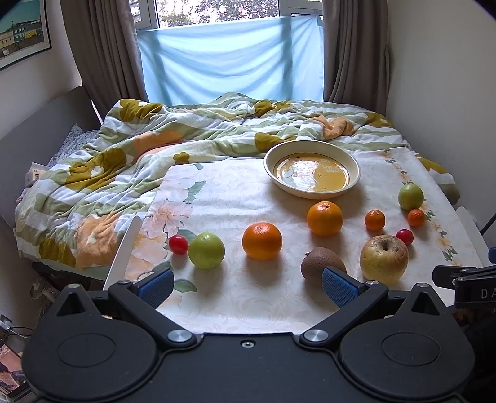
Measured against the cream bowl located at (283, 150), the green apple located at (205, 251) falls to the left in the image.
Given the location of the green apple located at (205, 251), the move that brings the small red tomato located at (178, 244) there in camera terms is 4.9cm right, 0.5cm down and 3.3cm back.
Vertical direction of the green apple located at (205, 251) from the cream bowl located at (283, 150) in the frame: down
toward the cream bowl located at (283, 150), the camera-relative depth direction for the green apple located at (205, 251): farther
